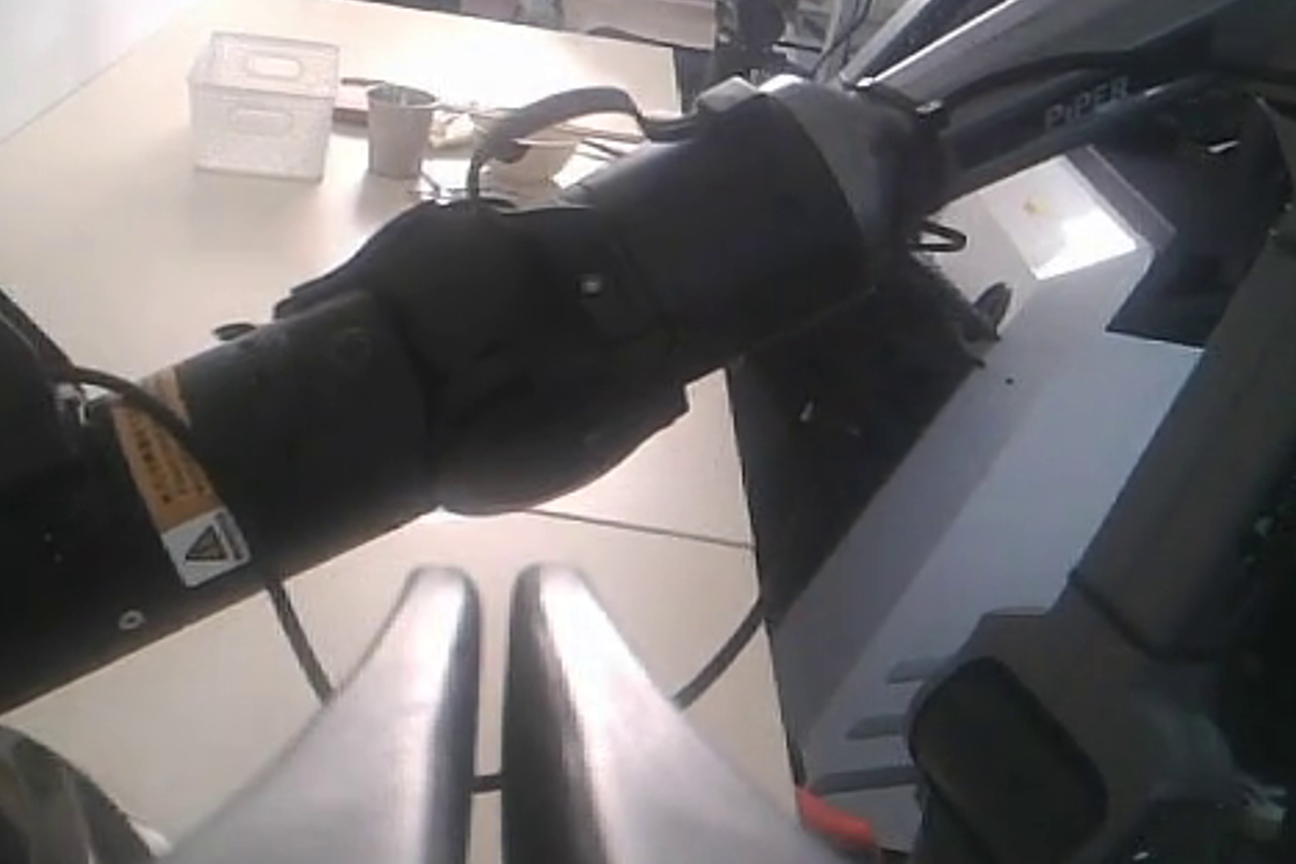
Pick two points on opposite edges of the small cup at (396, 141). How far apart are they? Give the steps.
Real size ≈ 8.9 cm
Edges: (392, 179), (403, 86)
Size in the image = √((403 − 392)² + (179 − 86)²) = 94 px
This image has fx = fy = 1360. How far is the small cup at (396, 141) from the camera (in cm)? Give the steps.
Depth = focal length × real size ÷ size in the image = 1360 × 8.9 ÷ 94 = 128.8 cm
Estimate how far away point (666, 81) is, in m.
1.697
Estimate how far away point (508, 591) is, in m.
0.108
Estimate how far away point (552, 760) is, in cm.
9.0
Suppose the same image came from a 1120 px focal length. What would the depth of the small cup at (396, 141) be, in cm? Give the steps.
Depth = focal length × real size ÷ size in the image = 1120 × 8.9 ÷ 94 = 106.0 cm
